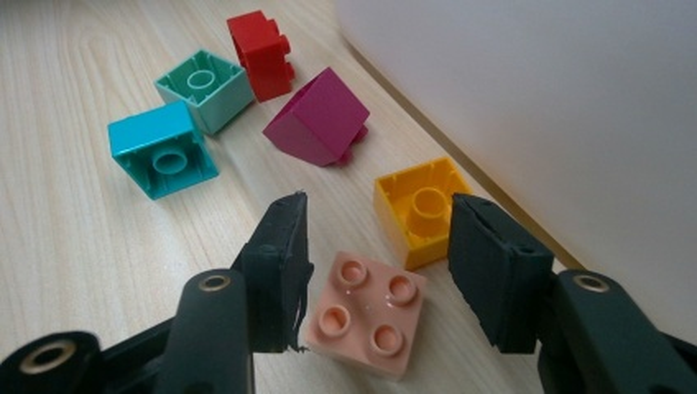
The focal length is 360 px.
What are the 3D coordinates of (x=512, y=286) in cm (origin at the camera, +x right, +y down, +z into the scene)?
(3.2, 1.8, 7.0)

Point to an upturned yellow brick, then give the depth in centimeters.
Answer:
(421, 210), 13.8 centimeters

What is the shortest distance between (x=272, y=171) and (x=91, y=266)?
0.269ft

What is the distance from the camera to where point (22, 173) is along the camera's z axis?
16.9 cm

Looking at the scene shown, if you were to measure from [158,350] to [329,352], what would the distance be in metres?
0.056

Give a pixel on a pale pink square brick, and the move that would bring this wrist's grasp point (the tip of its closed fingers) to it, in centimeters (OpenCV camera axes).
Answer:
[369, 316], offset (-0.2, 3.0, -0.4)

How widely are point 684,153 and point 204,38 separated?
9.33 inches

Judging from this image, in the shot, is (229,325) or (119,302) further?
(119,302)

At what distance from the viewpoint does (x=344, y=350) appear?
0.104 m

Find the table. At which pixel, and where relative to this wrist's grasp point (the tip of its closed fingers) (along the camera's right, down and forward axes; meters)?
[66, 247], offset (-0.126, 0.015, 0.035)

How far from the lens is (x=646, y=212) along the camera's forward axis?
95mm

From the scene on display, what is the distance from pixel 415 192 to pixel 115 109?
166mm

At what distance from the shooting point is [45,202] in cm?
15.9

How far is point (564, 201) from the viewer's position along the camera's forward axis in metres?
0.118

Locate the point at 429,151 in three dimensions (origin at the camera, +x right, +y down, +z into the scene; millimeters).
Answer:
(39, -21, 170)

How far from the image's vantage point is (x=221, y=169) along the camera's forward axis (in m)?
0.167

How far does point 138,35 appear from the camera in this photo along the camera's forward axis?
0.227m

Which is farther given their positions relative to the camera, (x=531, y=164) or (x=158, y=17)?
(x=158, y=17)

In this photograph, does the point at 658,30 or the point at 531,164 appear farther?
the point at 531,164

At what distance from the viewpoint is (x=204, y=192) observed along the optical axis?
16.0cm
